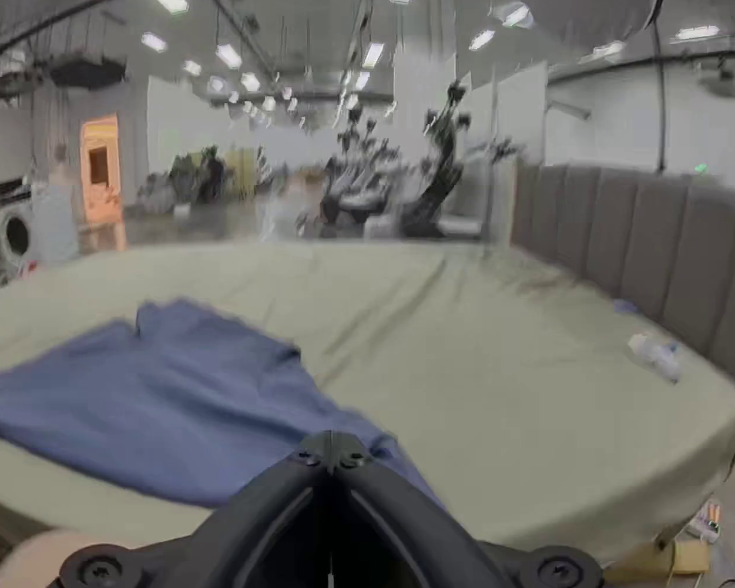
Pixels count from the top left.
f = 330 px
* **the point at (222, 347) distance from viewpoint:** 18.3 inches
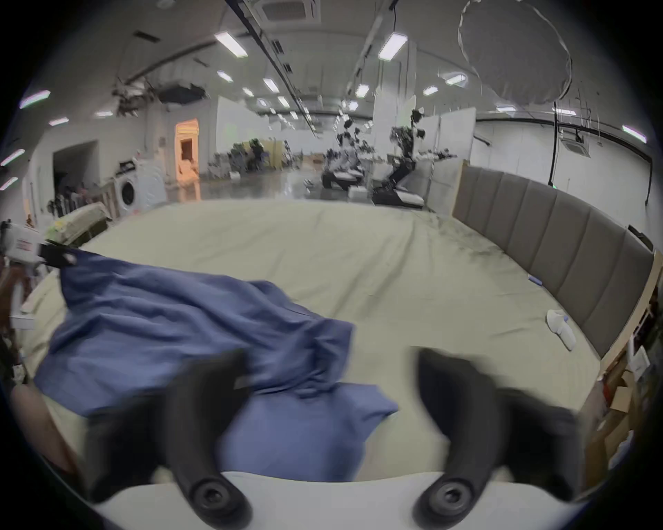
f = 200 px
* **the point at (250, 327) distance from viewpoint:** 8.9 inches
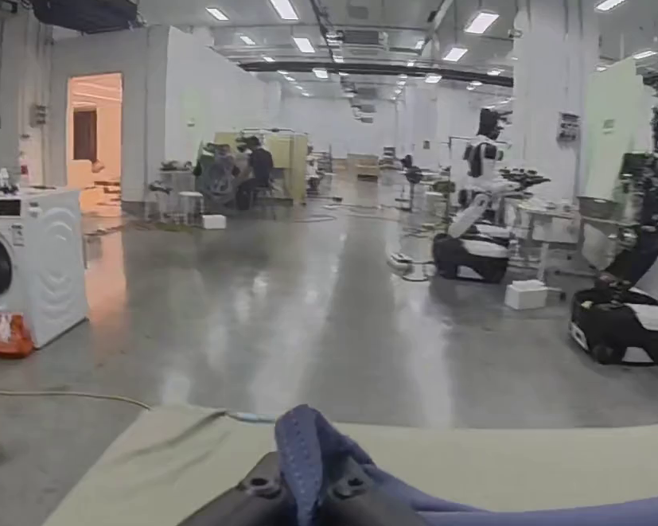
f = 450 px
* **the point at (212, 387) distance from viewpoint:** 81.0 inches
